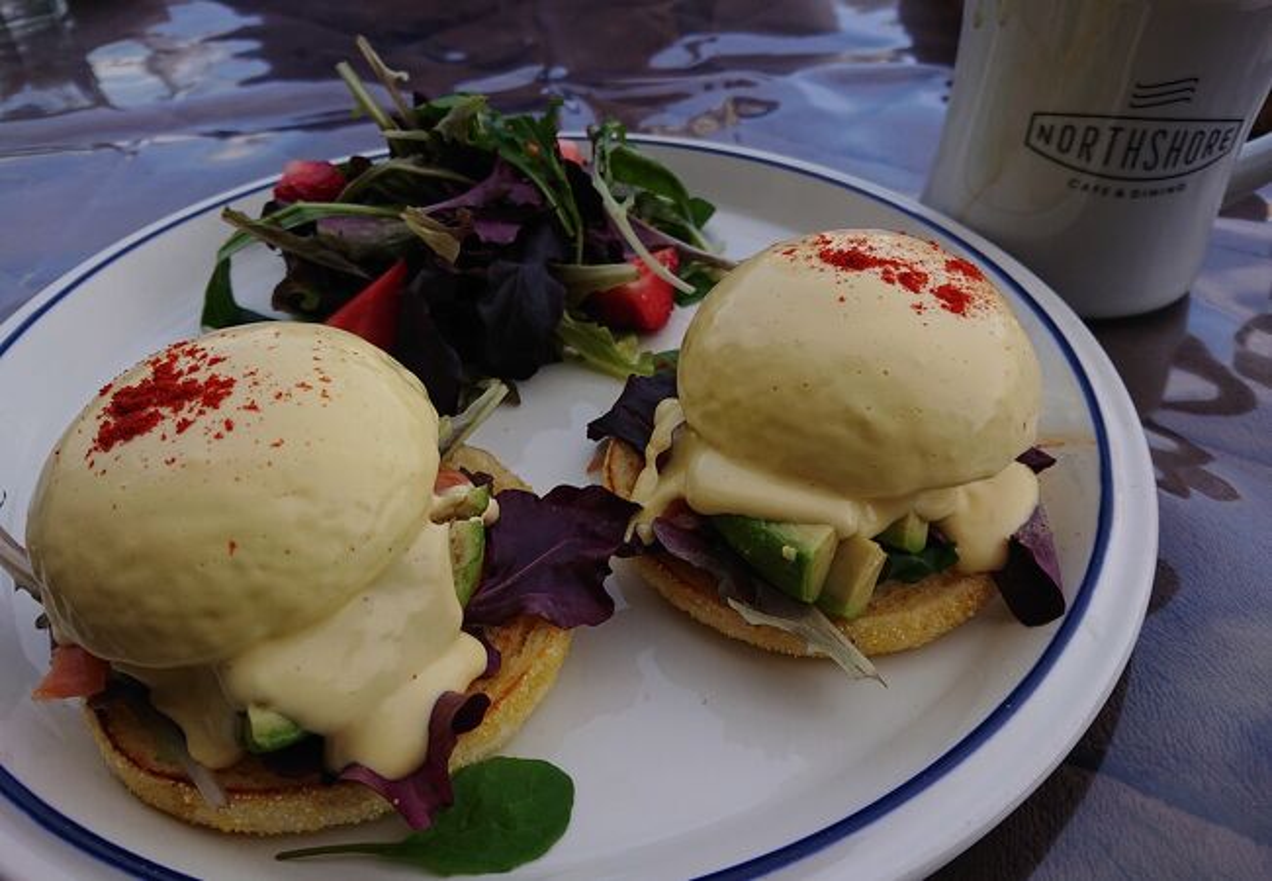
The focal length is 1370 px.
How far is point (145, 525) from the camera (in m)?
0.229
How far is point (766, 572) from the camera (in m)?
0.268
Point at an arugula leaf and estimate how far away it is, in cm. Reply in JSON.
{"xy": [482, 823], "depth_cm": 24.0}
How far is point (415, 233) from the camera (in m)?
0.361
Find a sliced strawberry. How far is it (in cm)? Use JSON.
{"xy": [374, 308], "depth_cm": 35.6}
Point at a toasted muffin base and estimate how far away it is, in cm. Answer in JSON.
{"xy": [308, 791], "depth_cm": 24.2}
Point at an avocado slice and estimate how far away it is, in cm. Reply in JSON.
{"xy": [781, 551], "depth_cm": 26.1}
